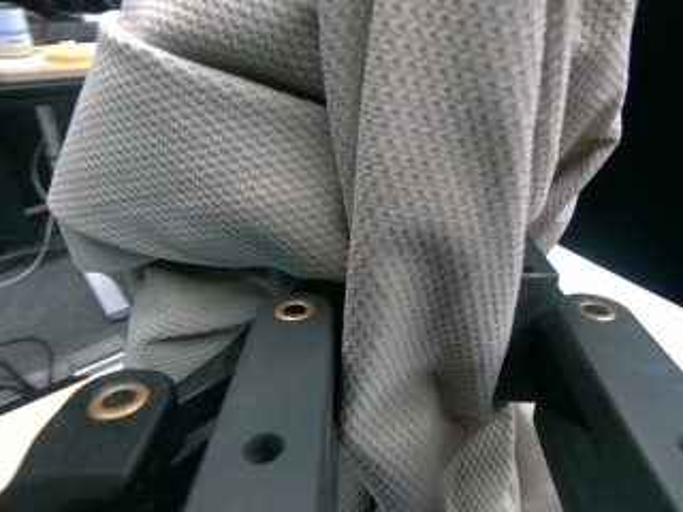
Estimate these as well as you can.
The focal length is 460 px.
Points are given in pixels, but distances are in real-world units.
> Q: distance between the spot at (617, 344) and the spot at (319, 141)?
5.6 cm.
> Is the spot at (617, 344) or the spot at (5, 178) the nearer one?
The spot at (617, 344).
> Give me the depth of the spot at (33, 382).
123.2 cm.
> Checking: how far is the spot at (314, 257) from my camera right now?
8.1 cm.
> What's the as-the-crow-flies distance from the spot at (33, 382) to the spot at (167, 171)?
141.1 cm.
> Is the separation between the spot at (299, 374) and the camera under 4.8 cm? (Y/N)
N.
